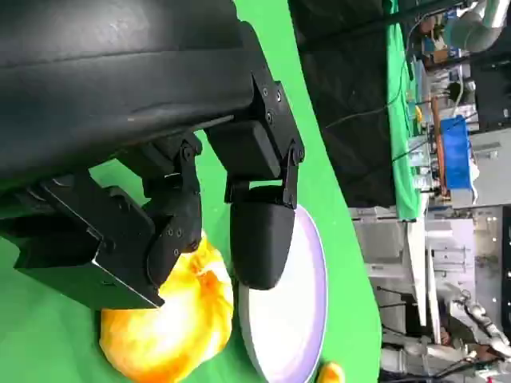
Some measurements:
**Question:** Give the depth of the blue bin relative to the camera. [centimetres] Just the number.
**Answer:** 99.9

**Question:** Before I go further, how long is the blue bin? [centimetres] Just the number.
**Answer:** 24.0

